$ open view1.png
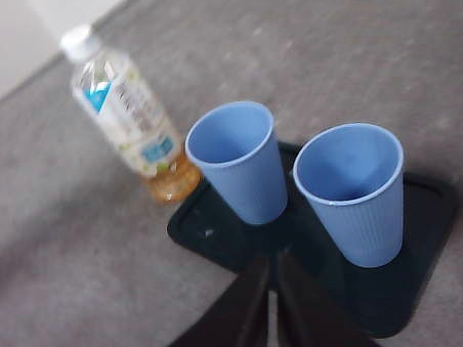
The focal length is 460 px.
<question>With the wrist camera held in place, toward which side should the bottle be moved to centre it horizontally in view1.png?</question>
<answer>Right.</answer>
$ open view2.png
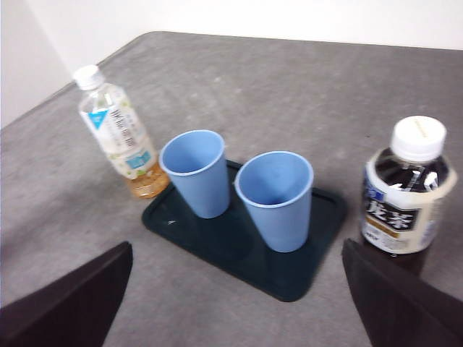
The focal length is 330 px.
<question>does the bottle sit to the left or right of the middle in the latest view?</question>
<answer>Left.</answer>
